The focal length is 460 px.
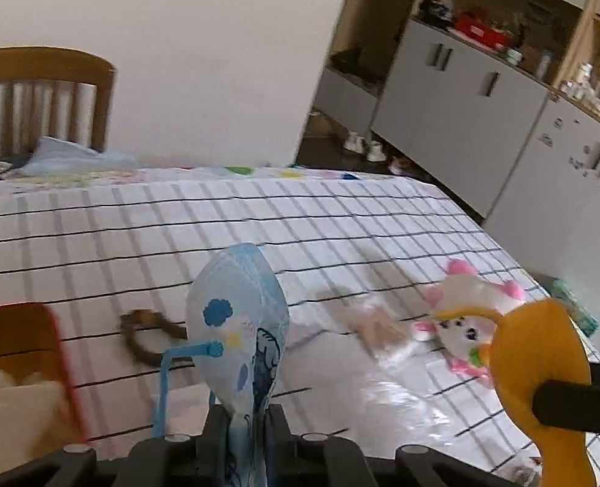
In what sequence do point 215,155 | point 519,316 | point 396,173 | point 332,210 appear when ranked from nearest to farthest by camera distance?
1. point 519,316
2. point 332,210
3. point 215,155
4. point 396,173

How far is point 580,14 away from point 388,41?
1426 millimetres

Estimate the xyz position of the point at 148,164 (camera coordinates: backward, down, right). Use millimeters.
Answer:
(-1325, -247, -448)

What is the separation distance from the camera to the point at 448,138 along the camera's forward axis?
246.7cm

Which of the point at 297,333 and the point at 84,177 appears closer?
the point at 297,333

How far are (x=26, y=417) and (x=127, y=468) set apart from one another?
174 millimetres

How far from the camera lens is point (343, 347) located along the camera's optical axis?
1.409ft

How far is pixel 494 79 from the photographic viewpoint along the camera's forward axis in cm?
216.4

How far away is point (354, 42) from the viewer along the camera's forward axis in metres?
3.13

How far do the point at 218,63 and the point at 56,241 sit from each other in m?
0.98

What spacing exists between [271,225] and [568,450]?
1.447 feet

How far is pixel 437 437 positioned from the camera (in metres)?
0.37

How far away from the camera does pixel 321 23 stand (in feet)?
4.42

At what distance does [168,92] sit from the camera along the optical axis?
122.0cm

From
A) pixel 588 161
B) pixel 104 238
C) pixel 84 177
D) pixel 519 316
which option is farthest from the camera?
pixel 588 161

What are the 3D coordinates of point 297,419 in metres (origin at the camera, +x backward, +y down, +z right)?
(-0.347, 0.139, 0.000)

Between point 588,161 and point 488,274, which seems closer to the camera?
point 488,274

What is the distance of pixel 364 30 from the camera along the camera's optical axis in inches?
120.54

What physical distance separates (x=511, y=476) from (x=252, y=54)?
1.26m

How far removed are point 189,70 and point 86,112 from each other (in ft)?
1.12

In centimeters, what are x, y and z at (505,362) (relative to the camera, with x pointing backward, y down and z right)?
(-18.5, 4.9, 9.3)

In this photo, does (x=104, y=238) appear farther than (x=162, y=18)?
No

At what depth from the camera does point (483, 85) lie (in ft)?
7.30
